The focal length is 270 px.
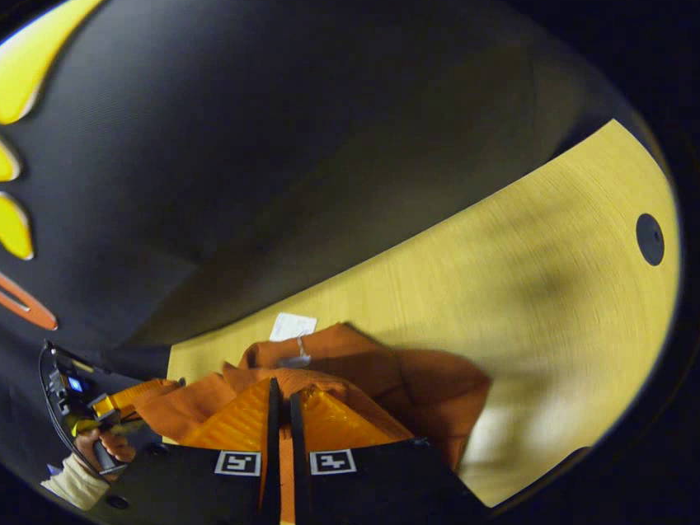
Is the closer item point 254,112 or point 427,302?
point 254,112

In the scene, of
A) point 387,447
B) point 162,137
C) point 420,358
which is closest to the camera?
point 387,447

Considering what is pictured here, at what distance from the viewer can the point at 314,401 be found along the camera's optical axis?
11.0 centimetres

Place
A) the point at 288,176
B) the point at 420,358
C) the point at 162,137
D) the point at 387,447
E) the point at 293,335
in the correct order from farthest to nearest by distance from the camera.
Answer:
the point at 293,335 → the point at 420,358 → the point at 288,176 → the point at 162,137 → the point at 387,447

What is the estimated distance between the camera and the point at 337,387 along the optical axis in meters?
0.130

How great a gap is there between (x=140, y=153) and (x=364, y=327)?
0.935ft

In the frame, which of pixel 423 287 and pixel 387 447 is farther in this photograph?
pixel 423 287

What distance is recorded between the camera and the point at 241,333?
0.417 metres

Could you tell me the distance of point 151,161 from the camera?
0.104 metres

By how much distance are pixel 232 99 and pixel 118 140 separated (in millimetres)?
65

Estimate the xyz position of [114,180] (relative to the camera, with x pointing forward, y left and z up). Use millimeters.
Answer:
(101, 134, 57)

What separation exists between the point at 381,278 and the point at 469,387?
6.80 inches

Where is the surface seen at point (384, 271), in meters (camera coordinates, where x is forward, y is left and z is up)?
(0.313, -0.042, -0.012)

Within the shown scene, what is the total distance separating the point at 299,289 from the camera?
35.3cm

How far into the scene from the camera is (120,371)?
0.570 m

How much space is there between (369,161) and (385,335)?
0.206 metres

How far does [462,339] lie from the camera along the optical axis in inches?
9.54

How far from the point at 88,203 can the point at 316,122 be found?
15.8 cm

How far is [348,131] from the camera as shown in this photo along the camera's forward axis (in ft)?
0.437

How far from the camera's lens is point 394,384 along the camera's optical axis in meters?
0.239

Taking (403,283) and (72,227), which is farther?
(403,283)

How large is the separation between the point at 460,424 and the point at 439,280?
167 mm

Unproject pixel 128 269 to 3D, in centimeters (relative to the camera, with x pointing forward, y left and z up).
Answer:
(18.6, 20.8, -0.8)
